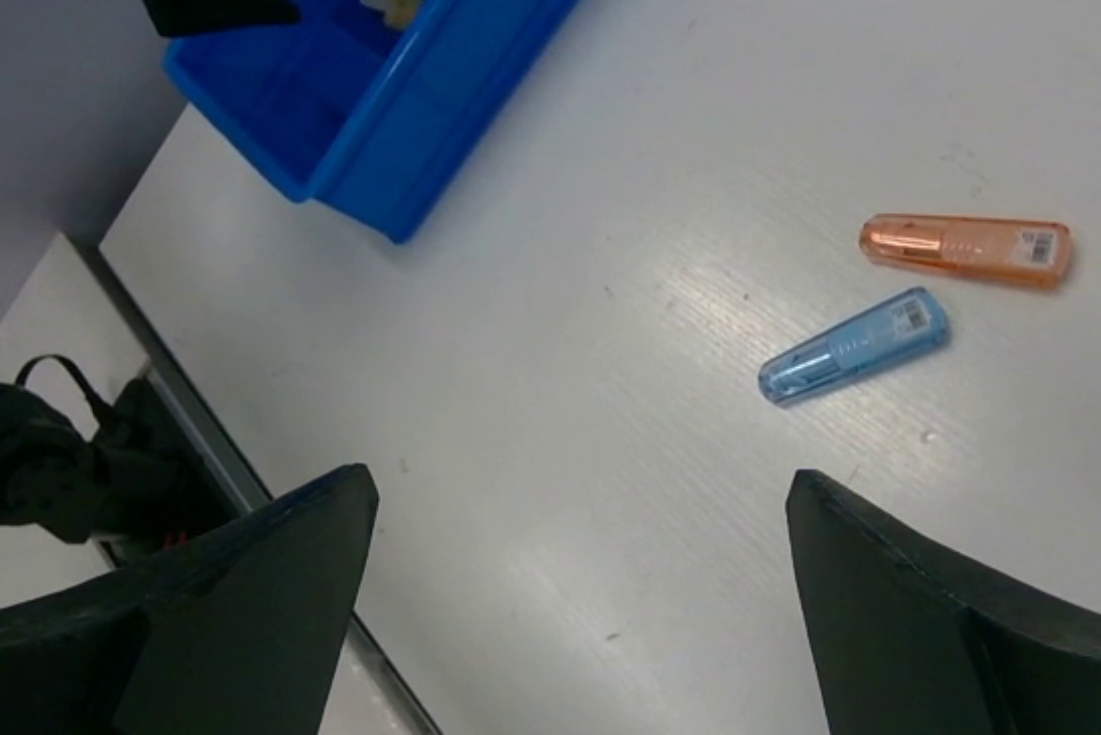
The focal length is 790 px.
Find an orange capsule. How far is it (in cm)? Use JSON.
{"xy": [965, 246], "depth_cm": 33.7}
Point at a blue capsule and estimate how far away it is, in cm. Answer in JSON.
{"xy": [856, 347], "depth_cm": 34.9}
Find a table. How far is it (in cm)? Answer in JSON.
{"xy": [612, 150], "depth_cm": 44.3}
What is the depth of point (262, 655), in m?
0.105
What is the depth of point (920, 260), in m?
0.348
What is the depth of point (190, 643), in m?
0.088
